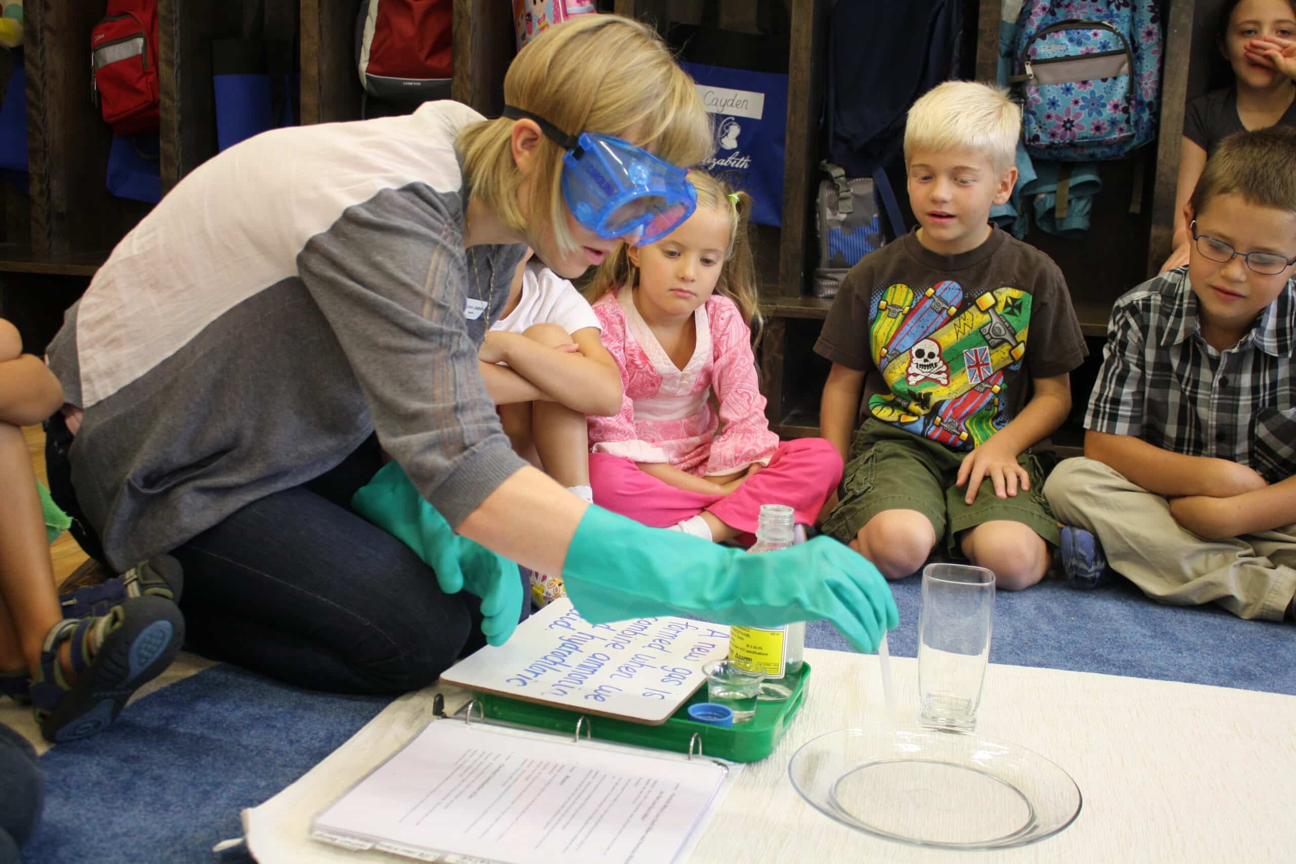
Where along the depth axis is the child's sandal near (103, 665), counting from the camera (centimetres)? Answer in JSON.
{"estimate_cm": 159.4}
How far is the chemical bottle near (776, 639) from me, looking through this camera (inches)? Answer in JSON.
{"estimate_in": 63.4}
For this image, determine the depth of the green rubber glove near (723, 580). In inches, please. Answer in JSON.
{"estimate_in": 56.8}
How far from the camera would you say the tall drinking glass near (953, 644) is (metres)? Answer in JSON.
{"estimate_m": 1.593}
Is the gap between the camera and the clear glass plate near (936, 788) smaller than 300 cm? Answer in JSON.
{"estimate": true}
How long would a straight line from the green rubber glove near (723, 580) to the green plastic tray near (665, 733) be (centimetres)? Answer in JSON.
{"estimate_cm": 18.9}
